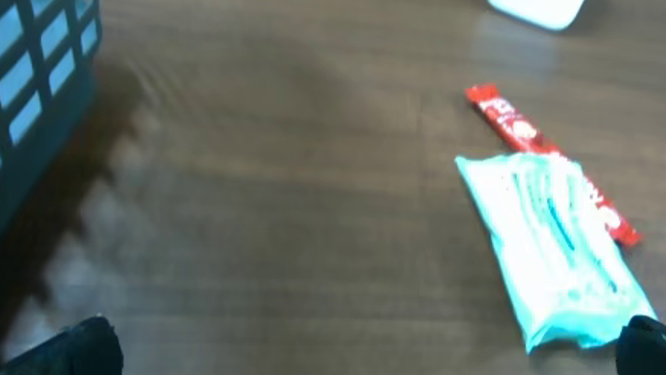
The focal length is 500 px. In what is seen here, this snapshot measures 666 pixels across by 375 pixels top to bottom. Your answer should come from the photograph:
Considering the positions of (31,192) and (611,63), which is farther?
(611,63)

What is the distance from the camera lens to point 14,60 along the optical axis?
8.62 inches

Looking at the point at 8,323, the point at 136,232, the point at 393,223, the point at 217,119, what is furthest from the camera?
the point at 217,119

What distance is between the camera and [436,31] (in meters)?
0.43

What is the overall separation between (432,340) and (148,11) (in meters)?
0.33

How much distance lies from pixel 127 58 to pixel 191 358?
9.07 inches

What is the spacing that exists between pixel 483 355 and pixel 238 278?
128 mm

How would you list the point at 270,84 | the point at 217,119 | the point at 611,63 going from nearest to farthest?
the point at 217,119
the point at 270,84
the point at 611,63

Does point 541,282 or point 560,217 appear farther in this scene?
point 560,217

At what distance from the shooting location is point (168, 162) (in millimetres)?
302

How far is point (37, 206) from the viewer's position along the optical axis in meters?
0.27

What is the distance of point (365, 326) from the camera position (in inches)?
9.64

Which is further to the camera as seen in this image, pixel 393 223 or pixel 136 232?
pixel 393 223

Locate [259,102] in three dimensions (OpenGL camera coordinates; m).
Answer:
(-0.050, 0.059, -0.345)

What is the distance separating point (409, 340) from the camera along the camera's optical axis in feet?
0.80

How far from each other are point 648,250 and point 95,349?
0.31 m

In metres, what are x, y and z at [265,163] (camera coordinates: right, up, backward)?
(-0.040, 0.015, -0.309)

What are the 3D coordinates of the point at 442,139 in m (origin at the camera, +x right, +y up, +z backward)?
(0.077, 0.034, -0.341)

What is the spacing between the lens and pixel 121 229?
26.8 centimetres

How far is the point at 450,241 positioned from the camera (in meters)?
0.28

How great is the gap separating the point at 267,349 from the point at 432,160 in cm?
16.2

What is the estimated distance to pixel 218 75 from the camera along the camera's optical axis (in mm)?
360

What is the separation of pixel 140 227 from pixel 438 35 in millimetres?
296
